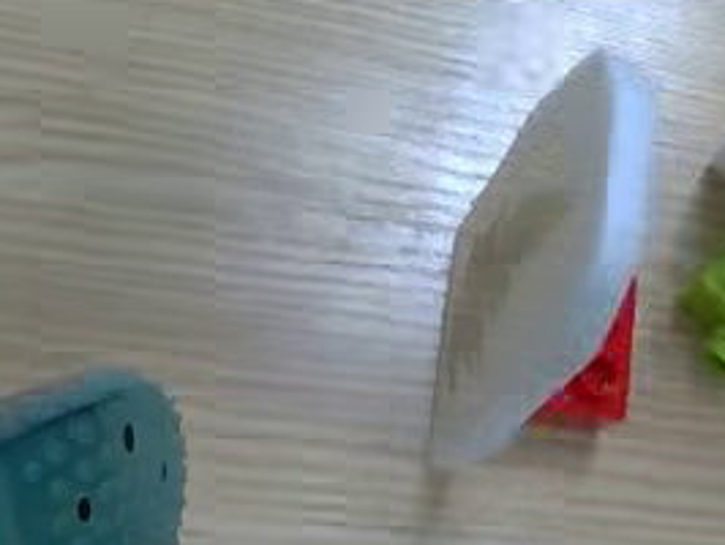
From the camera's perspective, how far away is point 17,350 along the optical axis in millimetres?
240

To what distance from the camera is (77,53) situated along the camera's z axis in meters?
0.26

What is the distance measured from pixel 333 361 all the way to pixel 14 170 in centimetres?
7.9

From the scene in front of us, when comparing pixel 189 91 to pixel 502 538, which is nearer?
pixel 502 538

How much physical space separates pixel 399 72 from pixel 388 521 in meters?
0.11

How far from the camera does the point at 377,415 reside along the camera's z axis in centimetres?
24.0

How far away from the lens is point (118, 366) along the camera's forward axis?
0.789 ft

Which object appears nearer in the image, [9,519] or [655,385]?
[9,519]

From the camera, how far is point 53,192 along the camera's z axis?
0.25 m

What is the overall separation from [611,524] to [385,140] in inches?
4.10

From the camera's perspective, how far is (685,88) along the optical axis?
268 mm

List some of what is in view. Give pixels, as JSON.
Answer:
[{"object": "edge-on card", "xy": [535, 273]}, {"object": "red block", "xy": [592, 382]}]

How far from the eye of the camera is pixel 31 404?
0.11 metres

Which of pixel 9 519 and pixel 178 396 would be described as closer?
pixel 9 519

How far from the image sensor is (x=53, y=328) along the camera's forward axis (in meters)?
0.24

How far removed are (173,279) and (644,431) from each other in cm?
11.1

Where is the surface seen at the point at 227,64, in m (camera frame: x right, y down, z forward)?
(-0.029, -0.047, 0.262)

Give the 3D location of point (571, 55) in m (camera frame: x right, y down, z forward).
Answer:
(0.052, -0.054, 0.268)
